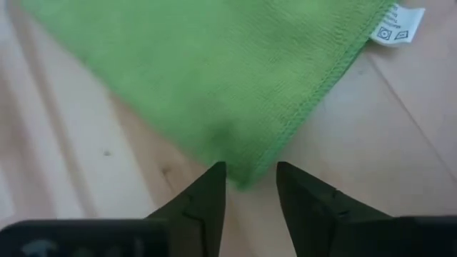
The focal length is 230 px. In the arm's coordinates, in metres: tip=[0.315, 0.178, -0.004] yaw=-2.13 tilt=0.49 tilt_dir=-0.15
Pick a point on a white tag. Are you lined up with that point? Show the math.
White tag: at (394, 33)
Going straight down, the gripper lands at: (253, 167)
Error right in the picture ≈ 0.065 m
Error up in the picture ≈ 0.063 m
Picture right, in the arm's axes = (cos(yaw), sin(yaw)) = (cos(-2.13), sin(-2.13)) = (-0.531, -0.848)
Picture up, in the arm's axes = (-sin(yaw), cos(yaw)) = (0.848, -0.531)
Move = error right * picture right + error up * picture up = 0.065 * (-0.531, -0.848) + 0.063 * (0.848, -0.531) = (0.019, -0.089) m
Target = tip + move = (0.315, 0.178) + (0.019, -0.089) = (0.334, 0.089) m
Distance to move = sqrt(0.019^2 + (-0.089)^2) = 0.091 m
Lined up (within 0.02 m)? 0.091 >= 0.02, so no
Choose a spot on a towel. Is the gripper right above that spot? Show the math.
Towel: at (223, 67)
Going straight down, the gripper lands at: (253, 167)
Error right in the picture ≈ -0.017 m
Error up in the picture ≈ 0.053 m
Picture right, in the arm's axes = (cos(yaw), sin(yaw)) = (cos(-2.13), sin(-2.13)) = (-0.531, -0.848)
Picture up, in the arm's axes = (-sin(yaw), cos(yaw)) = (0.848, -0.531)
Move = error right * picture right + error up * picture up = -0.017 * (-0.531, -0.848) + 0.053 * (0.848, -0.531) = (0.054, -0.014) m
Target = tip + move = (0.315, 0.178) + (0.054, -0.014) = (0.369, 0.164) m
Distance to move = sqrt(0.054^2 + (-0.014)^2) = 0.056 m
Lined up (within 0.02 m)? 0.056 >= 0.02, so no
